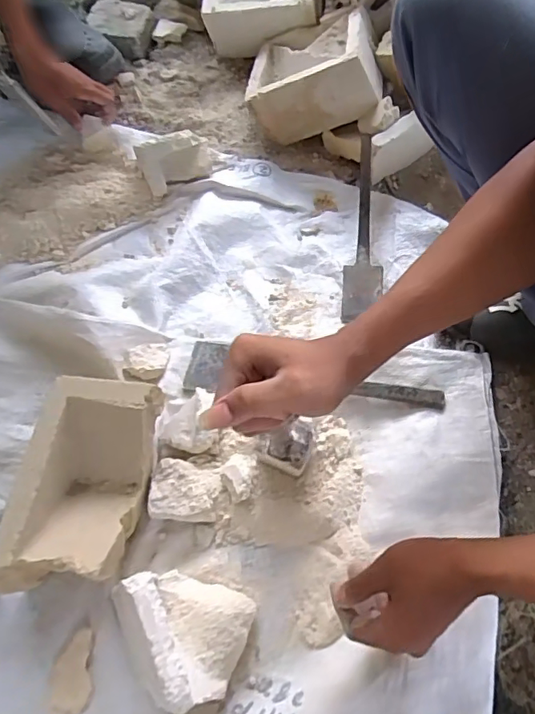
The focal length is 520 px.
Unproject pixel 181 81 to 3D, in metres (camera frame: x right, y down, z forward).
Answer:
(-0.145, -0.484, 0.888)

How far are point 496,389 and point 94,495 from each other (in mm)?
479

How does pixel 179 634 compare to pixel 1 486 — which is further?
pixel 1 486

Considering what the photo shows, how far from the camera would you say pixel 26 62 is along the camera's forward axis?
2.432 ft

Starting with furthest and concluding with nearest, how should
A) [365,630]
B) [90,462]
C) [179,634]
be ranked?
[90,462] > [179,634] > [365,630]

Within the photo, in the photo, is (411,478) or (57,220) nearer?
(411,478)

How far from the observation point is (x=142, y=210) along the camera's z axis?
0.804 metres

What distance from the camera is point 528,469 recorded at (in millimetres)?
592

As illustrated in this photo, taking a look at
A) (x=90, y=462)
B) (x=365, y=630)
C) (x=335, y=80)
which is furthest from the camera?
(x=335, y=80)

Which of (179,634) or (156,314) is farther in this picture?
(156,314)

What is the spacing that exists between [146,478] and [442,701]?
0.358 meters

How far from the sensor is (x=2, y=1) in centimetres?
73.0

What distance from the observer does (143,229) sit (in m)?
0.796

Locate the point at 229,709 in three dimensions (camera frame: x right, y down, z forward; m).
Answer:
(-0.025, 0.323, 0.567)

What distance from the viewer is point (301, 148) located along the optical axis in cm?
82.9

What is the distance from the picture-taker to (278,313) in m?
0.718

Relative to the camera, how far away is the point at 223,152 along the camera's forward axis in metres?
0.836

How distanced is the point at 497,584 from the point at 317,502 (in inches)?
9.47

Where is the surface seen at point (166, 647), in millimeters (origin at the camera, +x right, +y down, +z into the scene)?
(-78, 244, 525)

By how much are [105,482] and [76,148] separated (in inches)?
20.99

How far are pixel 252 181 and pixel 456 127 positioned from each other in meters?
0.417

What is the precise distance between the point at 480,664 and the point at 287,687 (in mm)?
183

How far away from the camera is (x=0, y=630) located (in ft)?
2.045
